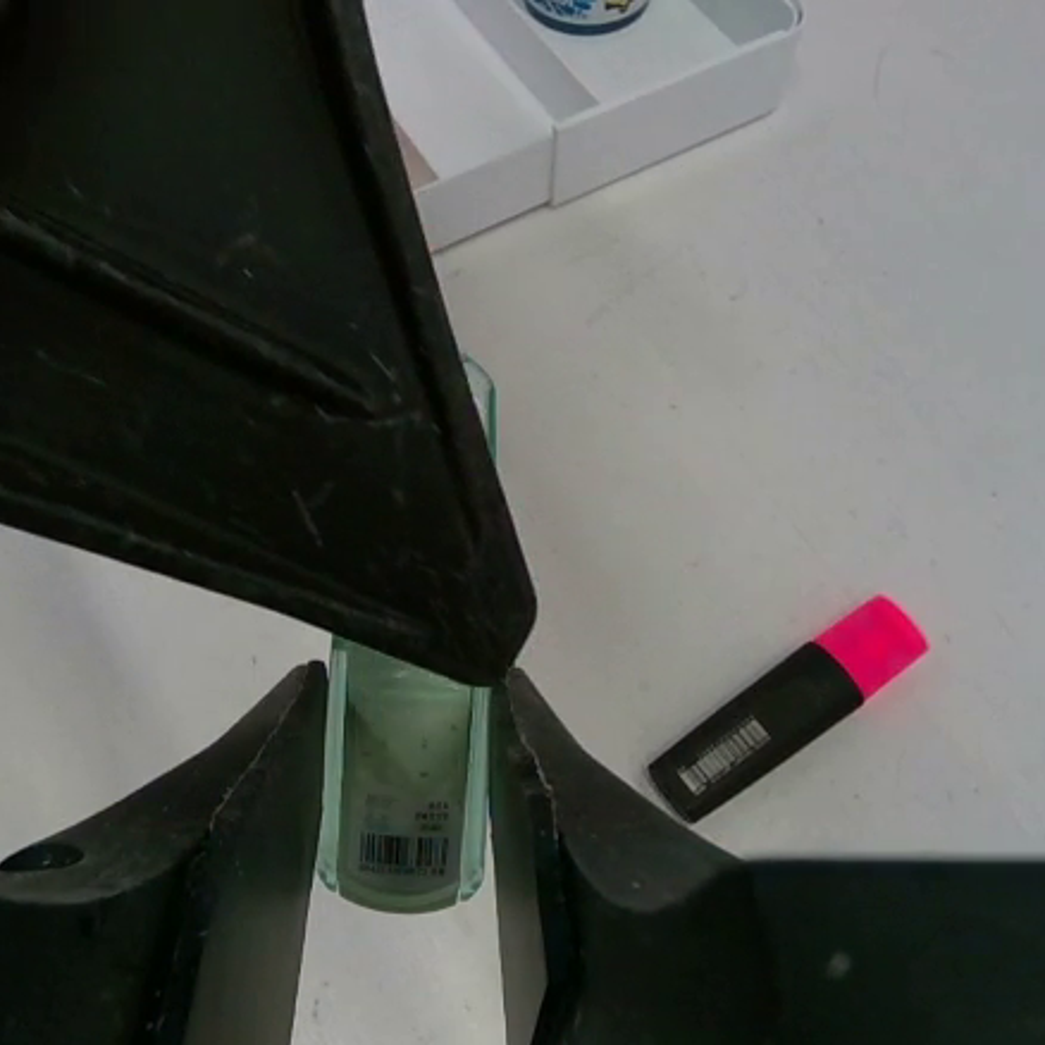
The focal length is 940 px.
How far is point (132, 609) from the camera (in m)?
0.352
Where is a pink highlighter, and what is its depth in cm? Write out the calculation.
Position in the image: (869, 645)
Edge pixels: (764, 677), (811, 740)
Size in pixels = √((811 - 764)² + (740 - 677)²) = 79 px
Physical size ≈ 2.5 cm
Depth = focal length × physical size / size in pixels = 940 × 2.5 / 79 = 29.7 cm
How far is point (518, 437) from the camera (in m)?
0.375
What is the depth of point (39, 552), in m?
0.364
